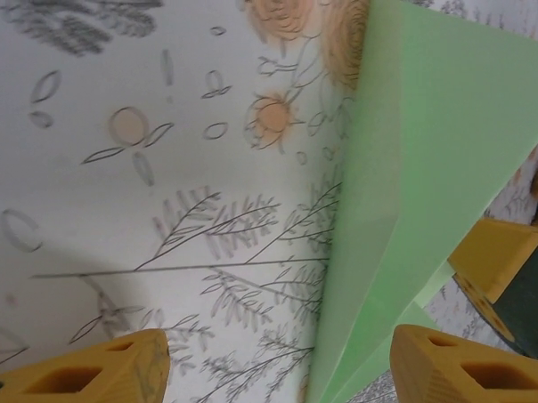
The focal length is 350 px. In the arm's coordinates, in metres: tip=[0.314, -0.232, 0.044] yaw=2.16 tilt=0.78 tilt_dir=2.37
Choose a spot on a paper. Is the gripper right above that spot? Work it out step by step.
Paper: pixel (457, 89)
Where the gripper would land: (207, 297)
Offset right in the image ≈ 0.075 m
Offset up in the image ≈ 0.065 m
Image right, in the arm's axes = (cos(yaw), sin(yaw)) = (cos(2.16), sin(2.16)) = (-0.556, 0.831)
Image up, in the arm's axes = (-sin(yaw), cos(yaw)) = (-0.831, -0.556)
Move = offset right * image right + offset up * image up = 0.075 * (-0.556, 0.831) + 0.065 * (-0.831, -0.556) = (-0.096, 0.026) m
Target = tip + move = (0.314, -0.232) + (-0.096, 0.026) = (0.218, -0.206) m
Length of the move = sqrt((-0.096)^2 + 0.026^2) = 0.099 m
Lined up (within 0.02 m)? 0.099 >= 0.02, so no
